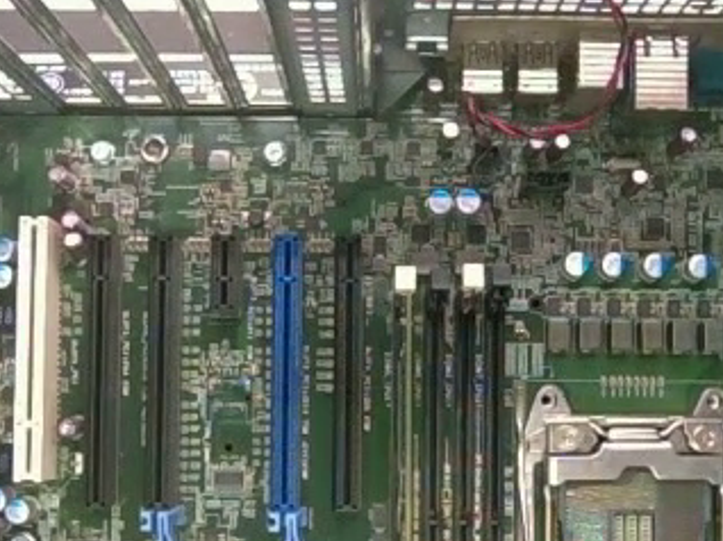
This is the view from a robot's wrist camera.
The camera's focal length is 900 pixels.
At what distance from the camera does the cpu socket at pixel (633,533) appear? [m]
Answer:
0.289m
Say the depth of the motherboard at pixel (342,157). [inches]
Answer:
12.3in
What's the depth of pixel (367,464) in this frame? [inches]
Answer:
11.6in
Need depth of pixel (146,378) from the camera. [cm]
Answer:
30.0cm
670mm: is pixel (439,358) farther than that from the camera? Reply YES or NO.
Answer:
NO
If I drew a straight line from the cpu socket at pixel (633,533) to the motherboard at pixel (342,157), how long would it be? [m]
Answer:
0.160m
